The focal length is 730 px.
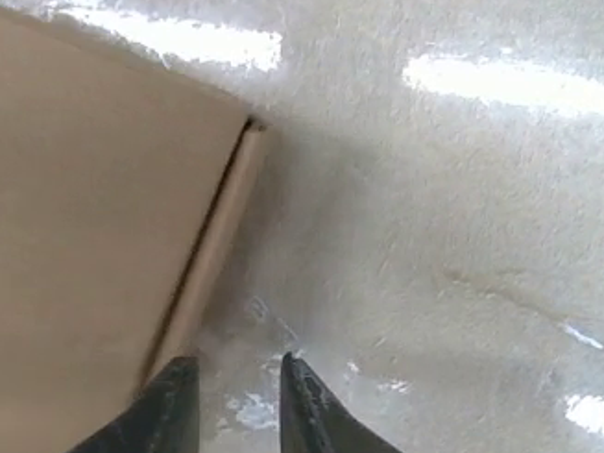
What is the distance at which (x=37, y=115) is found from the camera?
0.146 metres

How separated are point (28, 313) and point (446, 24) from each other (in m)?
0.130

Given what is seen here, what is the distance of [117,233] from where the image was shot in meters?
0.156

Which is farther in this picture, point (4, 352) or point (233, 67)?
point (233, 67)

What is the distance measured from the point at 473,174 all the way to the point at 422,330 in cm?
4.5

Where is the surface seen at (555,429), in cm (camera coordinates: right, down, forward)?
(7.0, 5.7, 20.4)

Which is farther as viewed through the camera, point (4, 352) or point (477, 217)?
point (477, 217)

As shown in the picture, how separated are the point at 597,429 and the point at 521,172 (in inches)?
2.89

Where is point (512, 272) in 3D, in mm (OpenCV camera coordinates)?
(57, 13, 202)

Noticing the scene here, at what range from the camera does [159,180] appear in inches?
6.15

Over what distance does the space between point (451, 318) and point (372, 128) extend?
58mm

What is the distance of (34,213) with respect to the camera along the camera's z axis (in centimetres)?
15.0

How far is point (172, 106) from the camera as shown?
154mm

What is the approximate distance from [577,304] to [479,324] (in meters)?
0.026

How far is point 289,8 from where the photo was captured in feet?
0.684

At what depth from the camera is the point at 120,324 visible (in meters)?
0.163

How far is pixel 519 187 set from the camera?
0.200 metres

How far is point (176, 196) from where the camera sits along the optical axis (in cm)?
15.8

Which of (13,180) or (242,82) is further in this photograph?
(242,82)

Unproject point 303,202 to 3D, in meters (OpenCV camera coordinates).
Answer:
(0.000, -0.007, 0.213)

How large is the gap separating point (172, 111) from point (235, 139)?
1.5 cm
